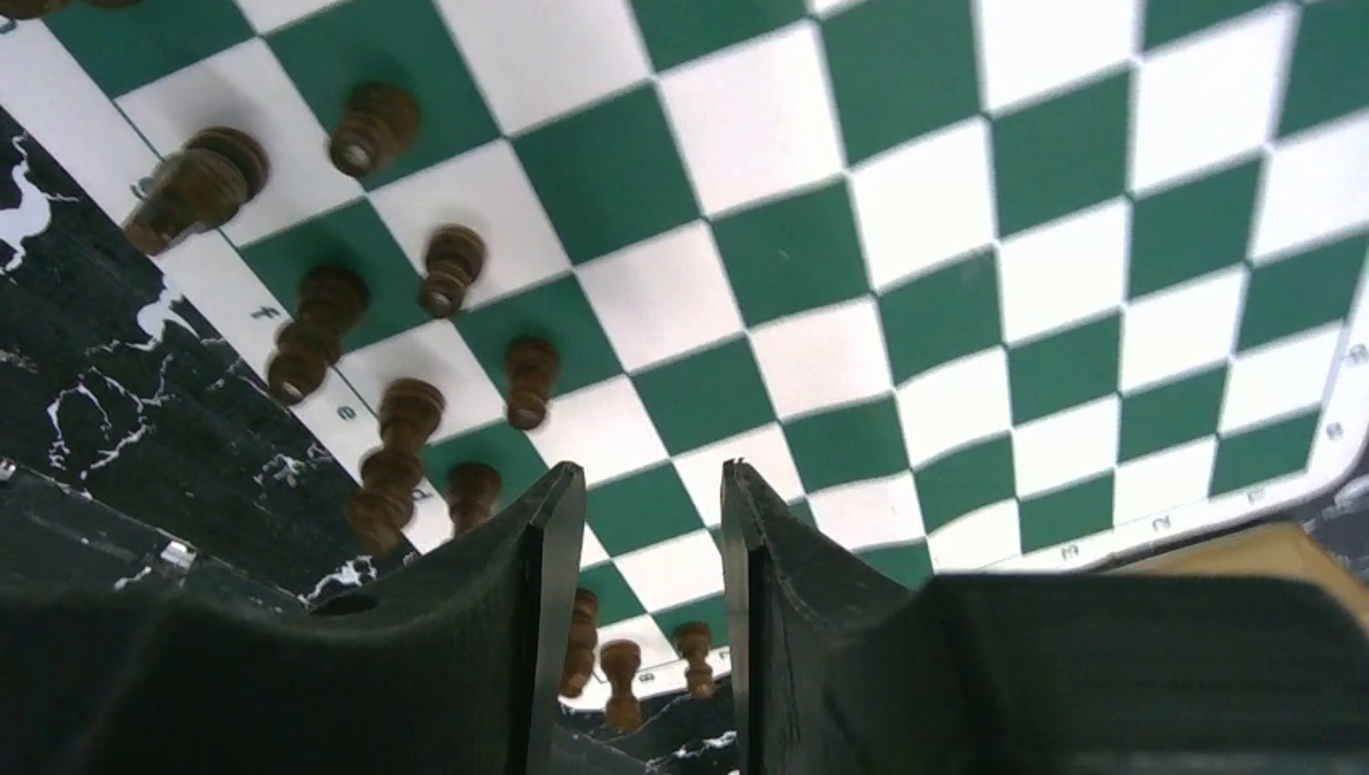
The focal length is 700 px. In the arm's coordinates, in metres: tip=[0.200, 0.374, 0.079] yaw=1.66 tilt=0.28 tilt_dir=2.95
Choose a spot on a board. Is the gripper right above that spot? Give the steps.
Board: pixel (929, 249)
Going straight down, the gripper lands at: (637, 336)
Error right in the picture: about 0.080 m
Error up in the picture: about 0.024 m
Picture right, in the arm's axes = (cos(yaw), sin(yaw)) = (cos(1.66), sin(1.66)) = (-0.089, 0.996)
Picture up, in the arm's axes = (-sin(yaw), cos(yaw)) = (-0.996, -0.089)
Move = error right * picture right + error up * picture up = 0.080 * (-0.089, 0.996) + 0.024 * (-0.996, -0.089) = (-0.031, 0.078) m
Target = tip + move = (0.200, 0.374) + (-0.031, 0.078) = (0.169, 0.452) m
Length of the move = sqrt((-0.031)^2 + 0.078^2) = 0.084 m
Lined up (within 0.02 m)? 0.084 >= 0.02, so no
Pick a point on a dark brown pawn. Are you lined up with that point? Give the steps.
Dark brown pawn: pixel (383, 117)
Going straight down, the gripper lands at: (637, 336)
Error right in the picture: about -0.052 m
Error up in the picture: about 0.064 m
Picture right, in the arm's axes = (cos(yaw), sin(yaw)) = (cos(1.66), sin(1.66)) = (-0.089, 0.996)
Picture up, in the arm's axes = (-sin(yaw), cos(yaw)) = (-0.996, -0.089)
Move = error right * picture right + error up * picture up = -0.052 * (-0.089, 0.996) + 0.064 * (-0.996, -0.089) = (-0.059, -0.057) m
Target = tip + move = (0.200, 0.374) + (-0.059, -0.057) = (0.141, 0.317) m
Length of the move = sqrt((-0.059)^2 + (-0.057)^2) = 0.082 m
Lined up (within 0.02 m)? 0.082 >= 0.02, so no
